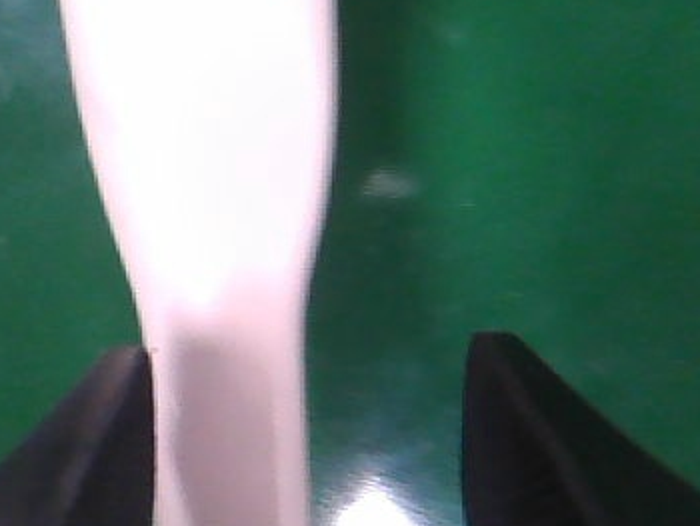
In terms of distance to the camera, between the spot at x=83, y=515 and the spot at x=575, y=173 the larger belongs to the spot at x=575, y=173.
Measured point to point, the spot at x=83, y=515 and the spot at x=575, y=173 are 141 mm apart.
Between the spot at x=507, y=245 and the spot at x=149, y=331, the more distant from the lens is the spot at x=507, y=245.
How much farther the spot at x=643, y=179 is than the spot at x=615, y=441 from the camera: 112 mm.
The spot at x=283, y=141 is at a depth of 154 mm.
